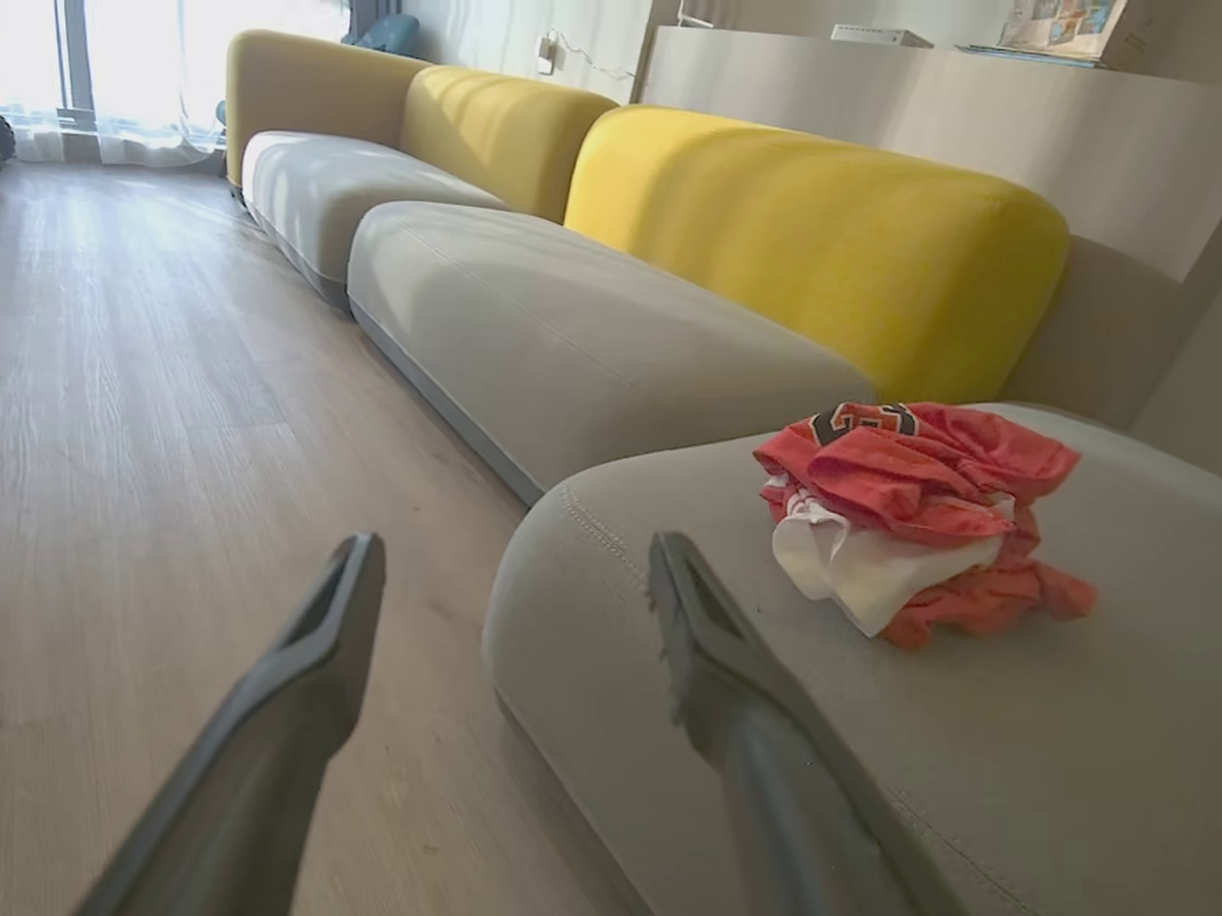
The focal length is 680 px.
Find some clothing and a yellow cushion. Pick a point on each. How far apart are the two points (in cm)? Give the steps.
Clothing: at (905, 487), depth ≈ 44.8 cm
Yellow cushion: at (887, 250), depth ≈ 111.0 cm
Gap across the image ≈ 51.0 cm
Depth gap = 111.0 − 44.8 = 66.2 cm
Distance = √(gap across the image² + depth gap²) = √(51.0² + 66.2²) = 83.6 cm
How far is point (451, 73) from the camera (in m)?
2.417
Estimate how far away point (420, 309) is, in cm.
131.0
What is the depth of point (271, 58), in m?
2.444
